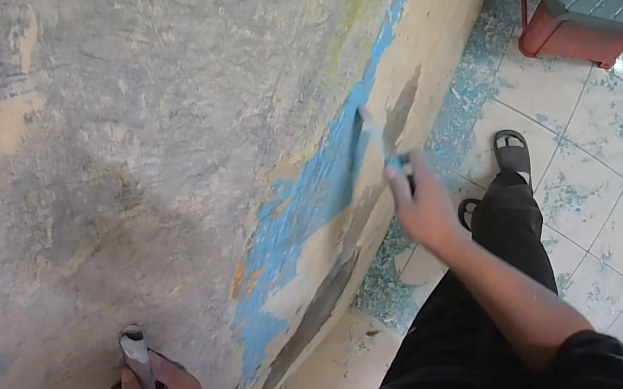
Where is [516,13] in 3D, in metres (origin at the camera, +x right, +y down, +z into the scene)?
(0.695, -0.648, 0.994)

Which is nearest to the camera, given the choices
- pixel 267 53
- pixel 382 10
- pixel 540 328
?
pixel 267 53

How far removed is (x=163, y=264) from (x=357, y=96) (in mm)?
308

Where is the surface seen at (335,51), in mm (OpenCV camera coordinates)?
(23, -142, 339)

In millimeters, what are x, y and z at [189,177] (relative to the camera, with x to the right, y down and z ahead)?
(-85, -13, 243)

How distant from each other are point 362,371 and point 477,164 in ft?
2.842

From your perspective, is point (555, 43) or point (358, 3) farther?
point (555, 43)

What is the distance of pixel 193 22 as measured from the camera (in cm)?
18.0

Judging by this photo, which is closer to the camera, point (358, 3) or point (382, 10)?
point (358, 3)

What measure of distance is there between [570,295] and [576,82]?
796 millimetres

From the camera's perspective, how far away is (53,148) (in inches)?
5.39

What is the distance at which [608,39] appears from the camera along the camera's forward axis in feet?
2.193

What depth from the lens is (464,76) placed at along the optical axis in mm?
1143

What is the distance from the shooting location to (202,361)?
0.401 meters

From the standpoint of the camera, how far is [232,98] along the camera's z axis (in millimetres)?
245

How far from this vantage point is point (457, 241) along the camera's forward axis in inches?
15.75

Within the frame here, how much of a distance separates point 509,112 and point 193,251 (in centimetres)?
118.2

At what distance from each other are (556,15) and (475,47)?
18.21 inches

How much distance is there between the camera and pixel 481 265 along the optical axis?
0.378m

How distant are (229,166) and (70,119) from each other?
150mm

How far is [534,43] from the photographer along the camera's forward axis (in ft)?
2.991

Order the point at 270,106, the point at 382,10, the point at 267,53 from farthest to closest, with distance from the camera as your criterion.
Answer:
the point at 382,10, the point at 270,106, the point at 267,53
